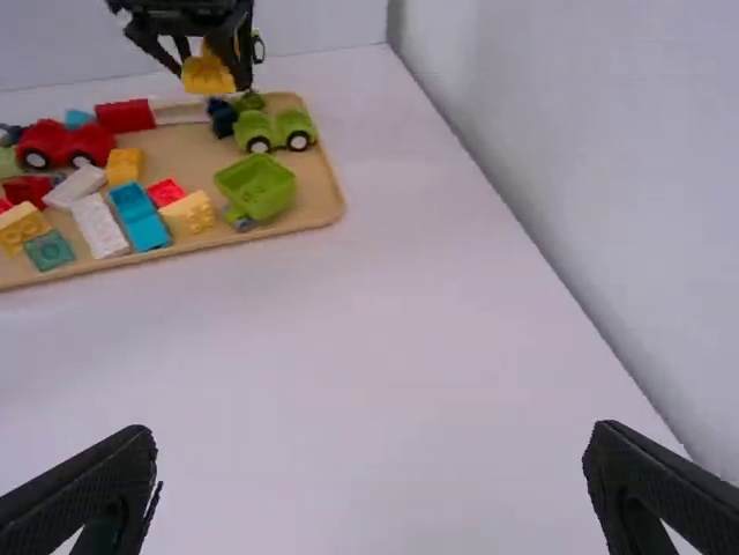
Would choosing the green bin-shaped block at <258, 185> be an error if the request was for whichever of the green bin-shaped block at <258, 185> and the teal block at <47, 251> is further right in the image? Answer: No.
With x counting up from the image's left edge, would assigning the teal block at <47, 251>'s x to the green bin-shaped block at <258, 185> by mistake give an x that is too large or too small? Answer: Too small.
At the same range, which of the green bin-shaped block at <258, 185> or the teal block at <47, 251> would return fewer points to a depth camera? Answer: The teal block.
